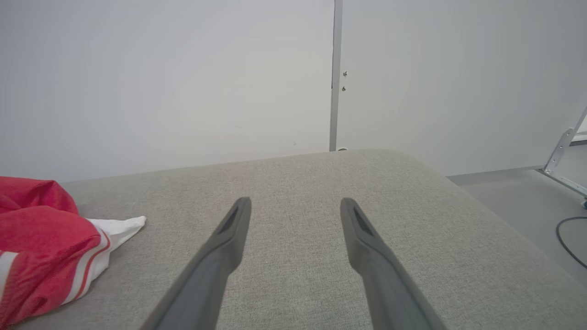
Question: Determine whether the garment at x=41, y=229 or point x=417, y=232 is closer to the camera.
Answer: Closer: the garment at x=41, y=229

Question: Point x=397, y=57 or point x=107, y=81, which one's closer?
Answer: Point x=107, y=81 is closer.

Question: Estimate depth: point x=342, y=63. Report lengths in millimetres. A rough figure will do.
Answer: That's 587 mm.

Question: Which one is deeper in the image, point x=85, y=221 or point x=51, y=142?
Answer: I'd go with point x=51, y=142.

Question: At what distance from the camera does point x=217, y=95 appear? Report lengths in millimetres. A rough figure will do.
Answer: Its depth is about 537 mm.

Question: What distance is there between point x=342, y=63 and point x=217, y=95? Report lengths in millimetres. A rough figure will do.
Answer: Somewhere around 327 mm.

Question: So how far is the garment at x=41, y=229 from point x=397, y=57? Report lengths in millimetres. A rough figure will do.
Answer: Looks like 737 mm.

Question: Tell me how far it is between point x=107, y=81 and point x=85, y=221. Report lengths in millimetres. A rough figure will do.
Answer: Somewhere around 405 mm.

